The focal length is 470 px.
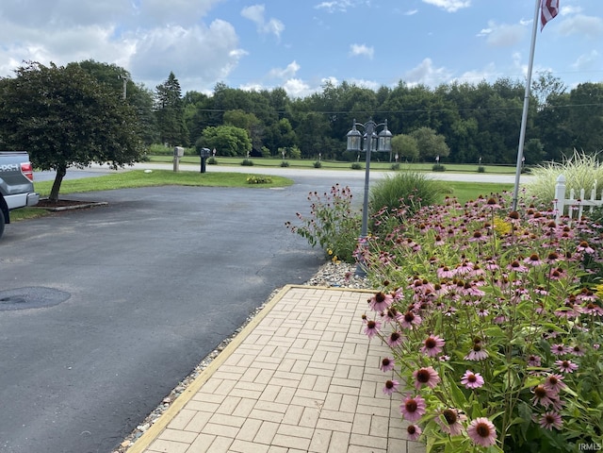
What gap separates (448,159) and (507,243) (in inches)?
2902

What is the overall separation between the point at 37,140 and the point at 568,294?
12.4 meters

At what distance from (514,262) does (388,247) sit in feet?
13.0

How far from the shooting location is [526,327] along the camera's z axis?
233 cm

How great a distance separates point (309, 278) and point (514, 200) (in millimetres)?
3612

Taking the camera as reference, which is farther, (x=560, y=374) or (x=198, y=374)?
(x=198, y=374)

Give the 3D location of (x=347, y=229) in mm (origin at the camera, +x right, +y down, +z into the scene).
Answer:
(747, 54, 7637)

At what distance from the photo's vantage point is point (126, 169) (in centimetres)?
3105

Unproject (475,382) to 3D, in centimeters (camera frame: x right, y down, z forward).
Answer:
(69, 62, 185)

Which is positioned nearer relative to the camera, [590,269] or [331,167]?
[590,269]

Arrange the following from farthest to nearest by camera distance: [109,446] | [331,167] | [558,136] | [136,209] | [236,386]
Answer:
[558,136] > [331,167] > [136,209] > [236,386] > [109,446]

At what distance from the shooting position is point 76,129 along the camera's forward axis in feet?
40.5

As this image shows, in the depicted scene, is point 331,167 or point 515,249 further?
point 331,167

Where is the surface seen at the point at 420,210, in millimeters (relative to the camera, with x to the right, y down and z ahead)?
(1508, -197, 5910)

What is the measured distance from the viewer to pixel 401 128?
255 ft

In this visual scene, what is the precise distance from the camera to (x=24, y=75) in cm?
1230

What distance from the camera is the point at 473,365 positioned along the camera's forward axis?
231 cm

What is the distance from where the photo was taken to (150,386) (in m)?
3.46

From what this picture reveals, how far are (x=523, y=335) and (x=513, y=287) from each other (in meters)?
0.47

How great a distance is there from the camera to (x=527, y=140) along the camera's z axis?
6806 centimetres

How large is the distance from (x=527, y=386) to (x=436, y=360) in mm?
393

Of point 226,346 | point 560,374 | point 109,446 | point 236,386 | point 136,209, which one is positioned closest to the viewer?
point 560,374

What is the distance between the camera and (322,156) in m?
77.6
